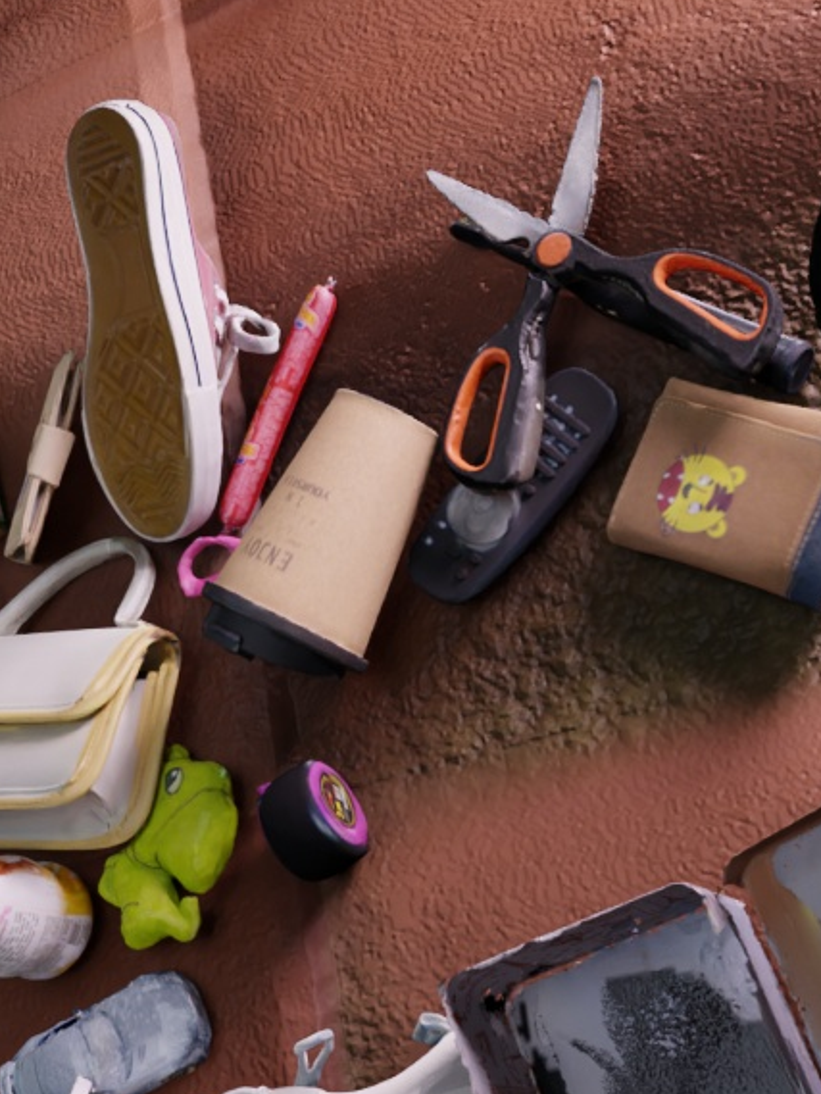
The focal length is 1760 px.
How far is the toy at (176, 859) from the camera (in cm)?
92.4
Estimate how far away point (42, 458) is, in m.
1.00
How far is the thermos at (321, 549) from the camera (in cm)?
89.1
